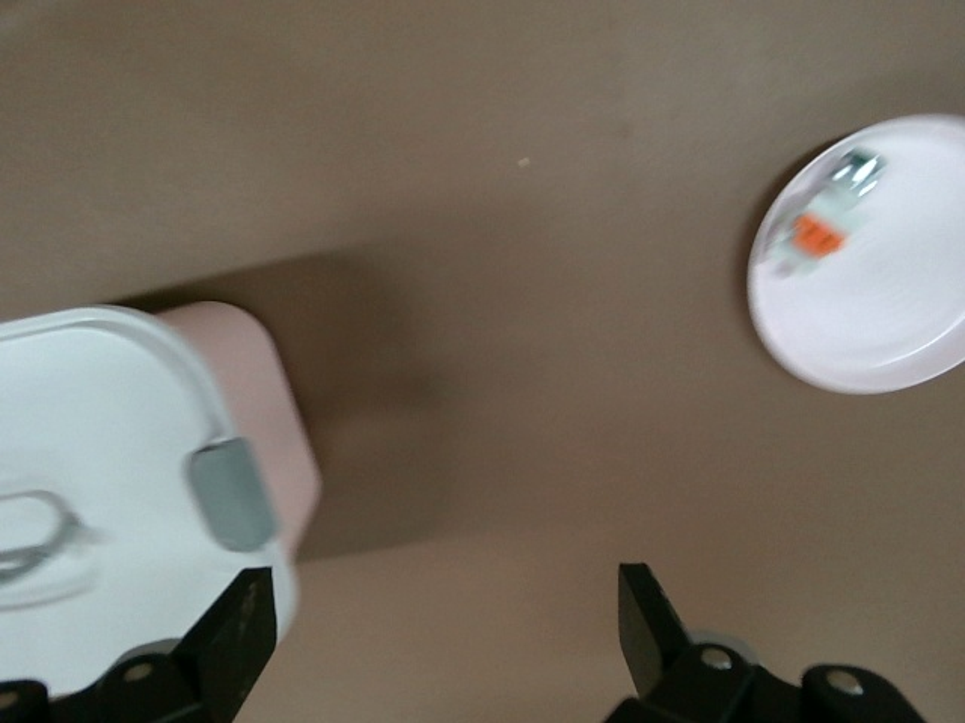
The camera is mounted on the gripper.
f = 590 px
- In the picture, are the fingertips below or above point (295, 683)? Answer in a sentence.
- The fingertips appear above point (295, 683) in the picture.
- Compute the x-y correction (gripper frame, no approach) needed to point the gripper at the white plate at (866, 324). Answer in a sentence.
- Translate 0.291 meters to the right and 0.058 meters up.
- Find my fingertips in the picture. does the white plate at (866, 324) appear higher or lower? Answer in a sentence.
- The white plate at (866, 324) is higher in the picture.
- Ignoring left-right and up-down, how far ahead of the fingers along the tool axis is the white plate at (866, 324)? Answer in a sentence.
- It's 0.265 meters.
